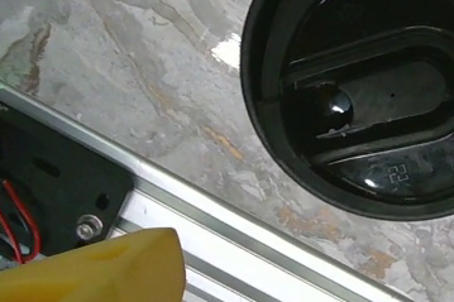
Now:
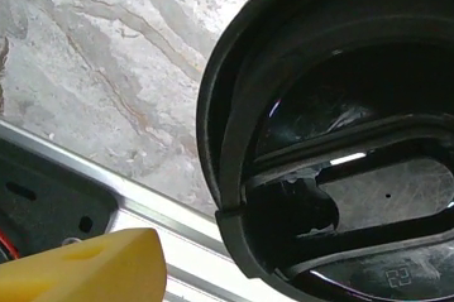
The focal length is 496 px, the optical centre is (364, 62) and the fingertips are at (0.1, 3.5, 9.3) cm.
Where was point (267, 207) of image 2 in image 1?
[297, 106]
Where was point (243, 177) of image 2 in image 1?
[281, 74]
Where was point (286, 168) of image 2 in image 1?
[314, 70]
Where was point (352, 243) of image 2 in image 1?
[362, 138]
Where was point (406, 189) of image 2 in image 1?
[407, 90]
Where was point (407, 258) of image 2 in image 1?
[406, 155]
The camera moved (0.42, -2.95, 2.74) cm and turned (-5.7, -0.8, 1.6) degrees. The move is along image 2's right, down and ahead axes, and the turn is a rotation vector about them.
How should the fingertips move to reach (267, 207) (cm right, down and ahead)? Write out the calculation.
Same point in image 1: (297, 106)
Lens distortion: small
With the camera's turn undone = (297, 106) rotated by (5.7, 0.8, -1.6) degrees = (305, 58)
Disparity in y = 58 − 207 = -149 px
Pixels from centre = 58 − 62 = -4 px
Depth = (focal length × move down − pixels from centre × move ahead) ÷ disparity = (496 × (-2.95) − (-4) × 2.74) ÷ (-149) = (-1463.2 − (-10.96)) ÷ (-149) = -1452.24 ÷ (-149) = 9.7 cm
Right of the camera = (x − centre x) × depth ÷ focal length = (267 − 364) × 9.7 ÷ 496 = -1.9 cm
Down from the camera = (y − centre y) × depth ÷ focal length = (207 − 62) × 9.7 ÷ 496 = 2.8 cm
Offset = (right, down, depth) − fingertips = (-1.9, 2.8, 9.7) − (0.1, 3.5, 9.3) = (-2.0, -0.7, 0.4) cm
Is that point where the fingertips would close? maybe
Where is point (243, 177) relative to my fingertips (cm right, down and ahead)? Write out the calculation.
Same point in image 1: (281, 74)
Lens distortion: small
With the camera's turn undone = (281, 74) rotated by (5.7, 0.8, -1.6) degrees = (288, 27)
Disparity in y = 27 − 177 = -150 px
Pixels from centre = 27 − 62 = -35 px
Depth = (focal length × move down − pixels from centre × move ahead) ÷ disparity = (496 × (-2.95) − (-35) × 2.74) ÷ (-150) = (-1463.2 − (-95.9)) ÷ (-150) = -1367.3 ÷ (-150) = 9.1 cm
Right of the camera = (x − centre x) × depth ÷ focal length = (243 − 364) × 9.1 ÷ 496 = -2.2 cm
Down from the camera = (y − centre y) × depth ÷ focal length = (177 − 62) × 9.1 ÷ 496 = 2.1 cm
Offset = (right, down, depth) − fingertips = (-2.2, 2.1, 9.1) − (0.1, 3.5, 9.3) = (-2.3, -1.4, -0.2) cm
Is that point where the fingertips would close? maybe
